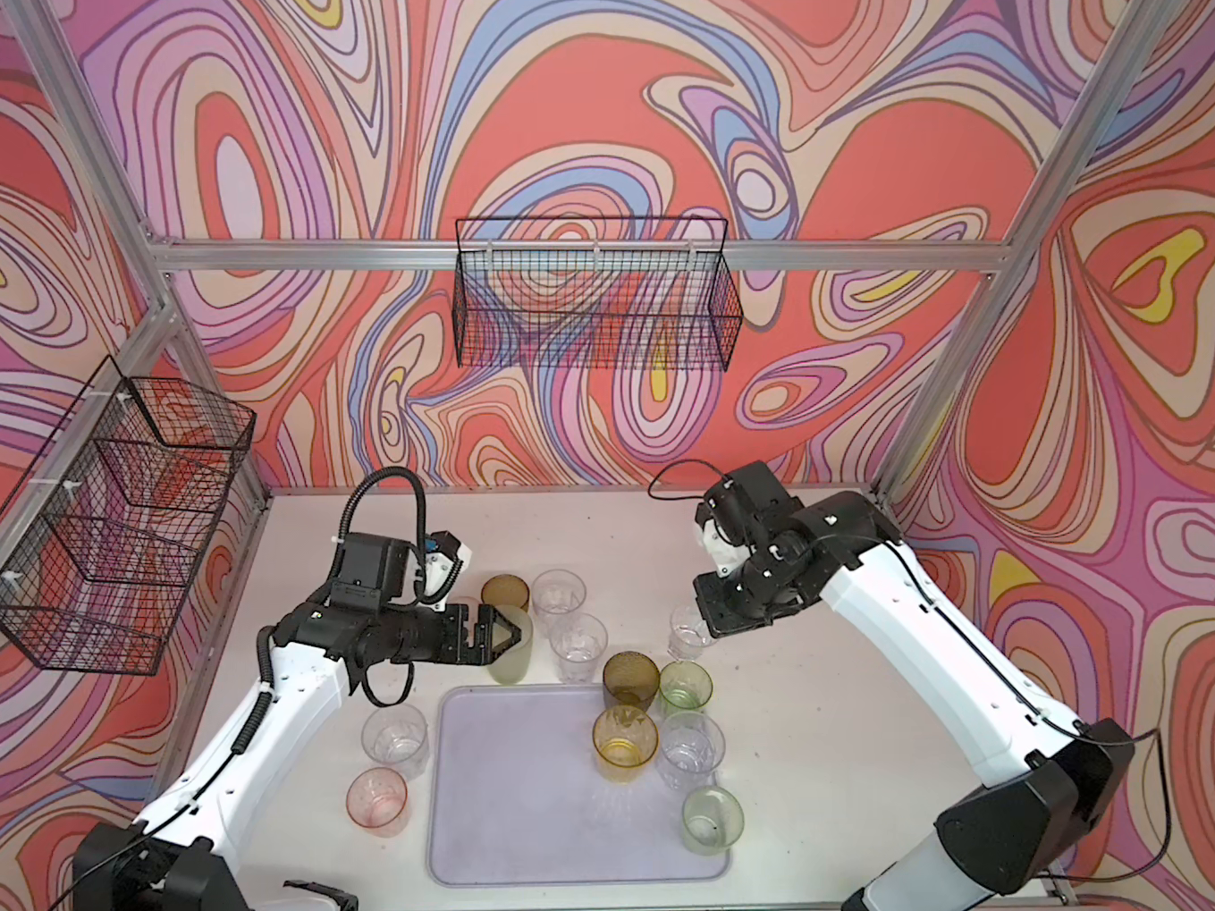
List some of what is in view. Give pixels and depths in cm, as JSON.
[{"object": "pale green textured cup", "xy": [712, 816], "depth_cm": 84.7}, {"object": "yellow smooth cup", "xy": [624, 738], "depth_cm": 91.6}, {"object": "pink cup", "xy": [377, 799], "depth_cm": 86.0}, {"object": "lavender plastic tray", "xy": [520, 794], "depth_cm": 87.0}]
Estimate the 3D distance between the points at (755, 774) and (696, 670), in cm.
16.8
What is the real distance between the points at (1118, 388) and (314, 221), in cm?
102.3
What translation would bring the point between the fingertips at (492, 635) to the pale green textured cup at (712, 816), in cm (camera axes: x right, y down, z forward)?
28.2, 24.0, 4.3
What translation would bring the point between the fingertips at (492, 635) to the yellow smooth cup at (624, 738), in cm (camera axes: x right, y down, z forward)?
17.6, 15.9, 11.2
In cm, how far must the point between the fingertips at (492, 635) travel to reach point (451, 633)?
10.7
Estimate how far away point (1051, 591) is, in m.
0.856
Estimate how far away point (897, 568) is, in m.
0.486
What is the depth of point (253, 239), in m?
0.910
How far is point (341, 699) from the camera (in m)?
0.558
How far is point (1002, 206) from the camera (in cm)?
87.9
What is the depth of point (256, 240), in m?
0.910
